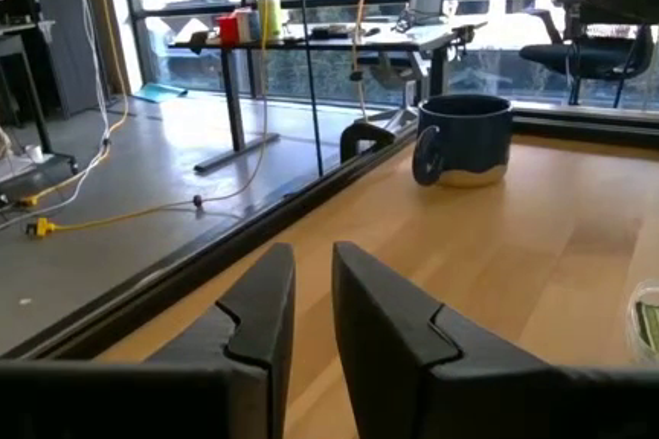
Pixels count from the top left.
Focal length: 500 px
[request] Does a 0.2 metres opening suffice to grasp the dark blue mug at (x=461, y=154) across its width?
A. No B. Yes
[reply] B
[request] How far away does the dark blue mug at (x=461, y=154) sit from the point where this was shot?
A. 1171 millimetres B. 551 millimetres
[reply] B
